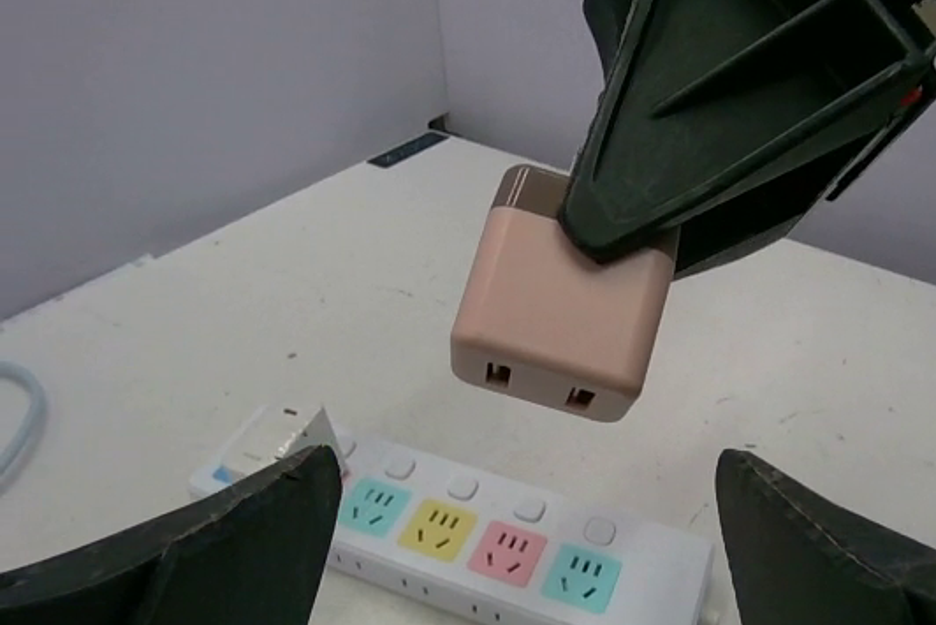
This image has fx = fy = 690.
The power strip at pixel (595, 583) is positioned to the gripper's right.
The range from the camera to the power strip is 13.9 inches.
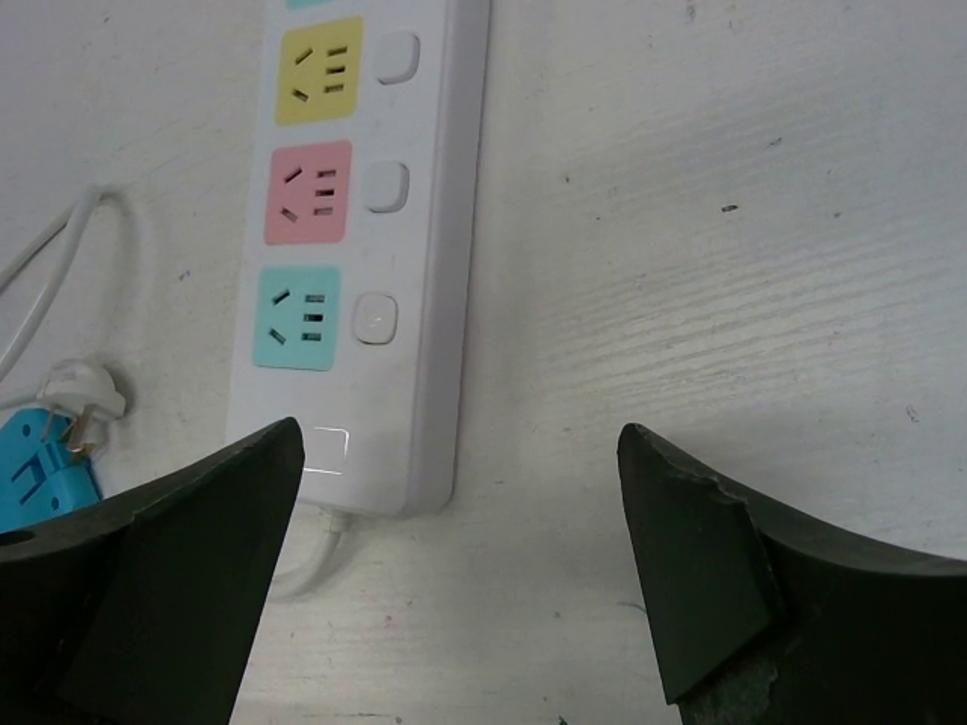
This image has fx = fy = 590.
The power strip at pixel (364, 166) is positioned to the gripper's left.
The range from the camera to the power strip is 7.5 inches.
